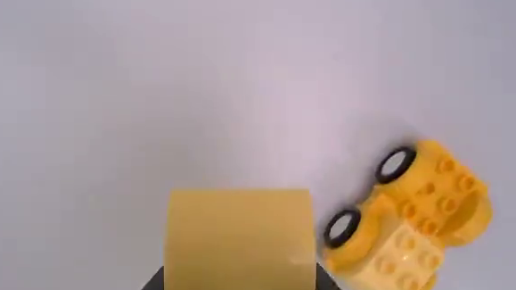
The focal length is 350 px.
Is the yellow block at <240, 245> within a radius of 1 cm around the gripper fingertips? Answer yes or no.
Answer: no
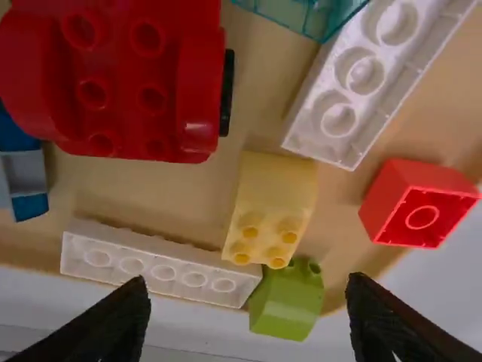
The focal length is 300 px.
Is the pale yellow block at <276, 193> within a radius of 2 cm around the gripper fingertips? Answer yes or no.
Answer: no
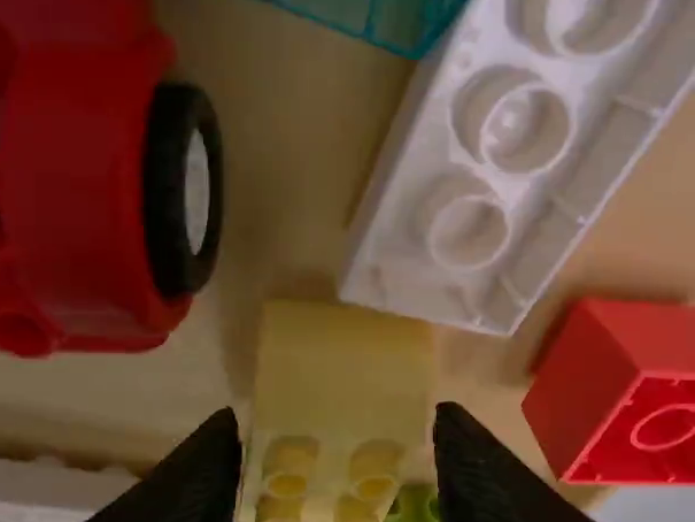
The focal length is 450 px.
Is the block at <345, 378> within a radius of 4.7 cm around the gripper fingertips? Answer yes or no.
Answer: yes
